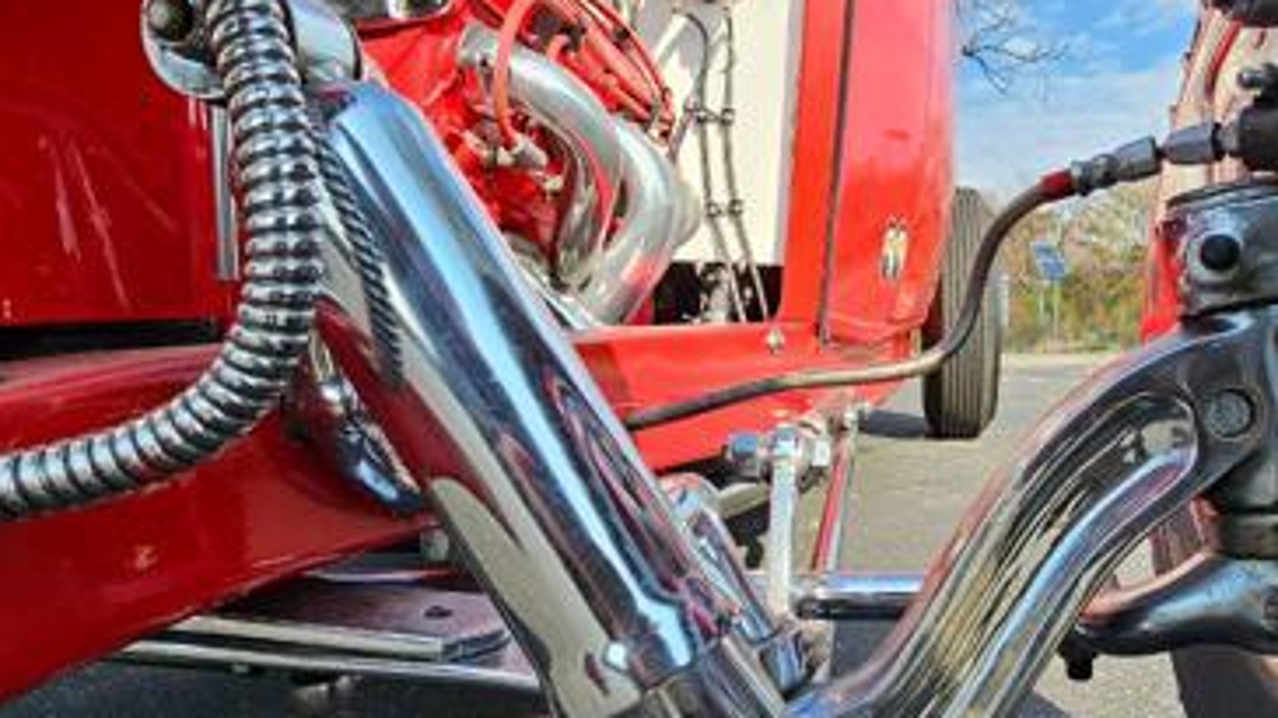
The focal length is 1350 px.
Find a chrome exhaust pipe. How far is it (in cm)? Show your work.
Location: (621, 162)
Endpoints: (484, 29), (653, 288)
Size in the image = √((653 - 484)² + (288 - 29)²) = 309 px
Real size ≈ 25.2 cm
Distance from the camera = focal length × real size / size in the image = 1350 × 25.2 / 309 = 110.1 cm
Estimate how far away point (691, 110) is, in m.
1.494
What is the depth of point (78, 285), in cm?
51.2
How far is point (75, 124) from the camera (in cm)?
50.5
